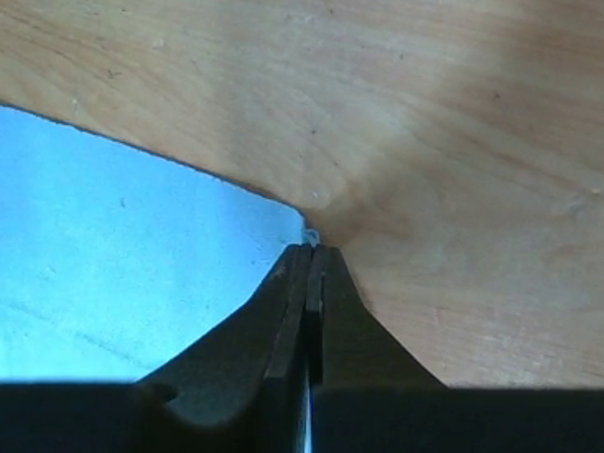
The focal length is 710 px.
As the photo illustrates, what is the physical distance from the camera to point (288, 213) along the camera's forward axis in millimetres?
155

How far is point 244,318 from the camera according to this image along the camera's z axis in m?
0.103

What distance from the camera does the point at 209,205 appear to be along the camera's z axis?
0.162m

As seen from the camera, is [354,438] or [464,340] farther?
[464,340]

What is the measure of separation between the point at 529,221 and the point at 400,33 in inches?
1.74

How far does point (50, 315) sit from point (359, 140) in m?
0.115

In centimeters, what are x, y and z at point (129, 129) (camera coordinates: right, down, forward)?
(-3.8, -2.2, 15.9)

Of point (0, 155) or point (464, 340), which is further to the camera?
point (0, 155)

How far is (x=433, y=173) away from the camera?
0.137 metres

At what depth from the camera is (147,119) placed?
0.155 m

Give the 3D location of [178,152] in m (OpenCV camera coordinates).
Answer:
(-0.027, -0.017, 0.157)

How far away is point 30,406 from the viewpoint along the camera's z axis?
0.113ft

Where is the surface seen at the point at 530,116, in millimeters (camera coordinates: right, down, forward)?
(41, -20, 123)

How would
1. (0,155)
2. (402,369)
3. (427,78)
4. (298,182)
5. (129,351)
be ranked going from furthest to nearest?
(129,351), (0,155), (298,182), (427,78), (402,369)

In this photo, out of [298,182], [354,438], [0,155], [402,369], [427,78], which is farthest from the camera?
[0,155]

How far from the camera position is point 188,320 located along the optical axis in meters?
0.186

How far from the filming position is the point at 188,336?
0.622 ft

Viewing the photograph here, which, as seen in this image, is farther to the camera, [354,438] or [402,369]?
[402,369]

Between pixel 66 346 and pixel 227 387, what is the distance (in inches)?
5.84

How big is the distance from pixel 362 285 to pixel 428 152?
0.038m

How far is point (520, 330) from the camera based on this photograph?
0.493 ft

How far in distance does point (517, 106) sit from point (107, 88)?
0.087 meters

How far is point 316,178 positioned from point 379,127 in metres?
0.019
